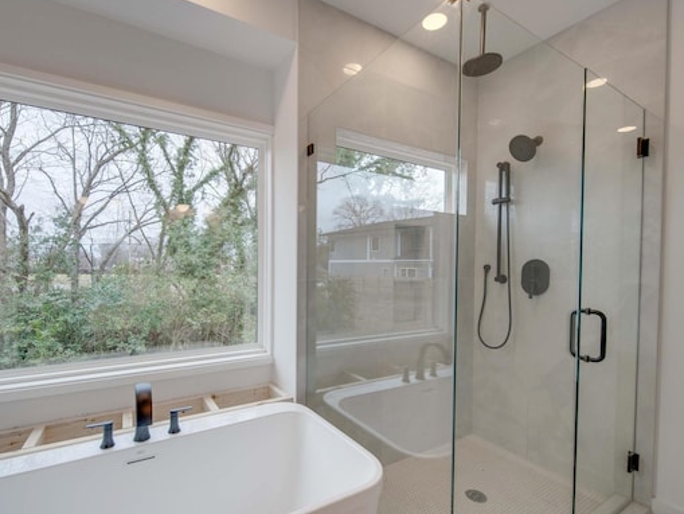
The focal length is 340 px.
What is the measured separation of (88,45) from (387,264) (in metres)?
1.96

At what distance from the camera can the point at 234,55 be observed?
81.0 inches

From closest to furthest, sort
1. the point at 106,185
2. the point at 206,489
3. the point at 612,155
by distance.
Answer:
the point at 206,489 < the point at 106,185 < the point at 612,155

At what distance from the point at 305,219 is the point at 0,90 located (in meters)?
1.59

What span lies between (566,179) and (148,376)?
8.80 feet

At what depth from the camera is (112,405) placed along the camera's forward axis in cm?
162

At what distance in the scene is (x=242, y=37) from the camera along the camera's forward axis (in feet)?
6.21

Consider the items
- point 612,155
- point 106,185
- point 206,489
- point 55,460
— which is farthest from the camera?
point 612,155

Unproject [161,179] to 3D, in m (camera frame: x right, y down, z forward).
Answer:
(-1.08, -0.45, 1.93)

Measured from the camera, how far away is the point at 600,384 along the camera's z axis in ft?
6.81

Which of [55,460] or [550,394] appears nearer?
[55,460]

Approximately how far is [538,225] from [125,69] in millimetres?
2587

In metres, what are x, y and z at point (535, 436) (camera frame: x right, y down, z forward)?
(1.24, 1.18, 2.24)

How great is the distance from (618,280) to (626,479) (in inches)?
45.0

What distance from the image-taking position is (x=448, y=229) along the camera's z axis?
195cm

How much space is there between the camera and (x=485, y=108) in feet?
6.98

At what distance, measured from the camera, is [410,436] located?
2.00m

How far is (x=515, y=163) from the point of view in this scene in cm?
234

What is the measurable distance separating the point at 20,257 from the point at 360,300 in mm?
1796

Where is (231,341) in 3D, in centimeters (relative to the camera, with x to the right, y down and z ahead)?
(-73, 56, 210)

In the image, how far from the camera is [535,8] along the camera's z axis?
2213 millimetres

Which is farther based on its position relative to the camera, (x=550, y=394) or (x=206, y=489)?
(x=550, y=394)

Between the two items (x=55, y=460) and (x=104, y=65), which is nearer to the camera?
(x=55, y=460)
